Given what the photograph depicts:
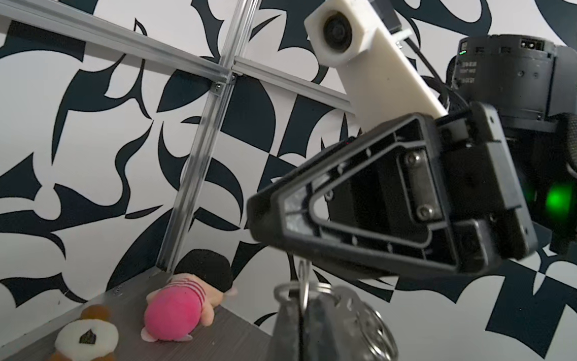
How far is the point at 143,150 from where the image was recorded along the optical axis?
0.628m

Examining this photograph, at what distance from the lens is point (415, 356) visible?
0.693m

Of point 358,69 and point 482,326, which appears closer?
point 358,69

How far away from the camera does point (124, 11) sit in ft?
1.517

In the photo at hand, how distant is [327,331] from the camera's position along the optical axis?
0.275 feet

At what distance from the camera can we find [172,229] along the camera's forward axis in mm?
802

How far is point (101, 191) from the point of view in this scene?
0.578 m

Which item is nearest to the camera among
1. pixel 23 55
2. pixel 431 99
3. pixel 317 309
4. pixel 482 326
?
pixel 317 309

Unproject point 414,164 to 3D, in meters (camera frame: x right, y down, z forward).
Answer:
(0.056, -0.007, 0.148)

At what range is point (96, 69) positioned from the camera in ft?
1.538

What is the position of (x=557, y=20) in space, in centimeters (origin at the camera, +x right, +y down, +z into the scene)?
(47.7, -26.4, 55.4)

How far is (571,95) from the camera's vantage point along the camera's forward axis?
0.676 ft

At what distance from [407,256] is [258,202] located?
0.062 m

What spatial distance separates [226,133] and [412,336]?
1.771 ft

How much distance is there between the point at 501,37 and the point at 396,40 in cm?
7.5

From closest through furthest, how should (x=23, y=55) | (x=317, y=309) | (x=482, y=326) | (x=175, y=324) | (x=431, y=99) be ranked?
(x=317, y=309)
(x=431, y=99)
(x=23, y=55)
(x=175, y=324)
(x=482, y=326)

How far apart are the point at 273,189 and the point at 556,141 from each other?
0.190 m

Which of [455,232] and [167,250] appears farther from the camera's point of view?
[167,250]

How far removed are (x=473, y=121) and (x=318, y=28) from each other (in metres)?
0.092

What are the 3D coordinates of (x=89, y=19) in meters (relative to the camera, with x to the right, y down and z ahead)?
(-0.239, -0.182, 0.393)

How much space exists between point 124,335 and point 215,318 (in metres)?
0.166

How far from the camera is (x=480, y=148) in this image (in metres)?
0.144

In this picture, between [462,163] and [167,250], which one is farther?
[167,250]
